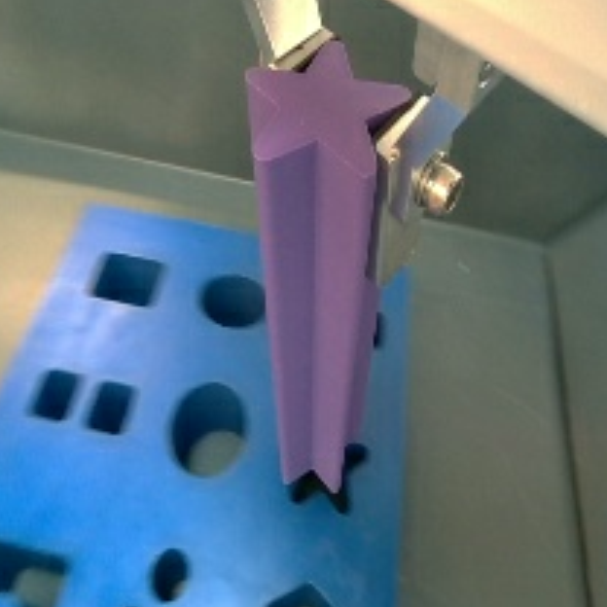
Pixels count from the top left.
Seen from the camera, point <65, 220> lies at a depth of 38 cm.
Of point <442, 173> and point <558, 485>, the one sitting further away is point <558, 485>.
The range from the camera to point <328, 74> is 13 cm.
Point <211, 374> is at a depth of 27 cm.
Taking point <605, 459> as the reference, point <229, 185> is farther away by 13 cm.
